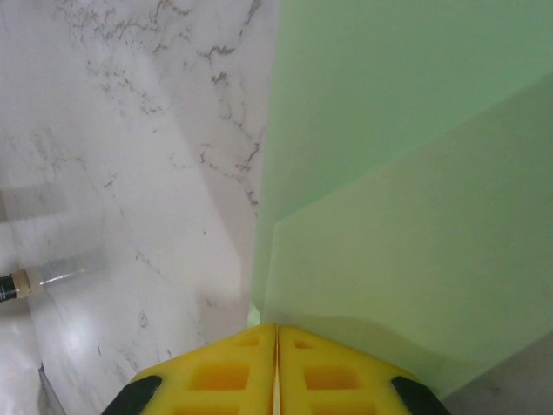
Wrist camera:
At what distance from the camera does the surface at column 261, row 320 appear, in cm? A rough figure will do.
I'd say 10 centimeters.

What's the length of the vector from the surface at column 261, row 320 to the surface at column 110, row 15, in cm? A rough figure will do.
Looks like 13 centimeters.

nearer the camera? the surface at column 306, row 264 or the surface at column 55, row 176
The surface at column 306, row 264 sits closer.

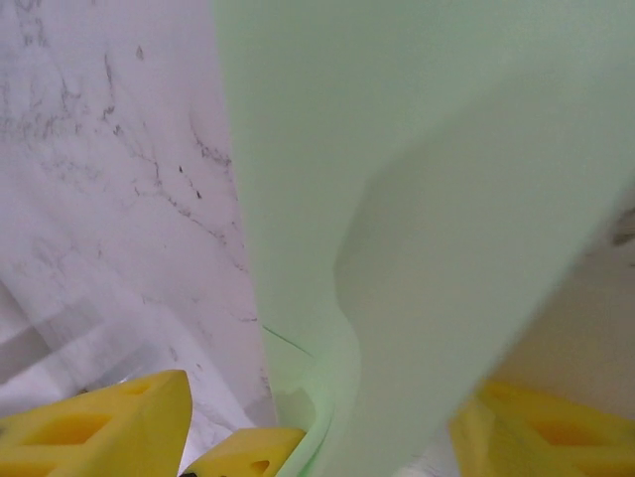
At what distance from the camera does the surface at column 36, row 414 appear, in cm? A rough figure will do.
I'd say 7 centimeters.

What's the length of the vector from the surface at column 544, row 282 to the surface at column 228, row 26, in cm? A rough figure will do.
Looks like 9 centimeters.

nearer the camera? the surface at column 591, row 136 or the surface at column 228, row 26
The surface at column 591, row 136 sits closer.

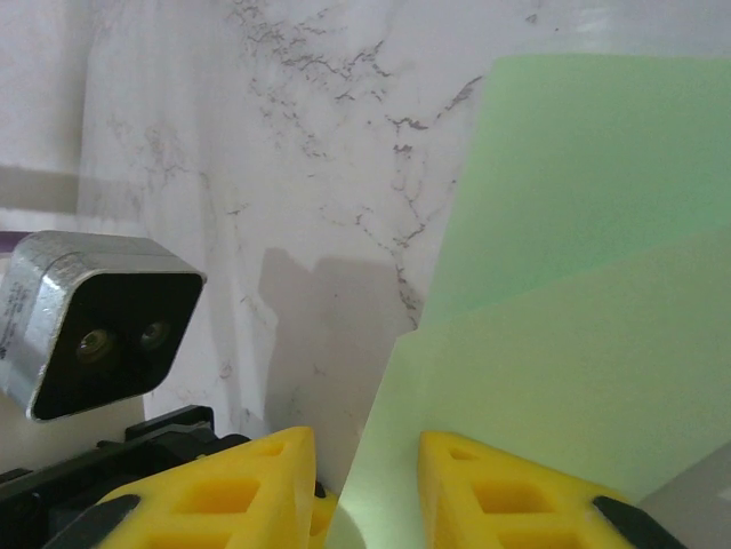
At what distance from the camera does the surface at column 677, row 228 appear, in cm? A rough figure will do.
I'd say 7 centimeters.

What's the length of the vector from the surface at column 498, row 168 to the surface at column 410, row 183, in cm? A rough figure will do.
Looks like 3 centimeters.

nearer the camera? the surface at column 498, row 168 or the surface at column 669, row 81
The surface at column 669, row 81 sits closer.

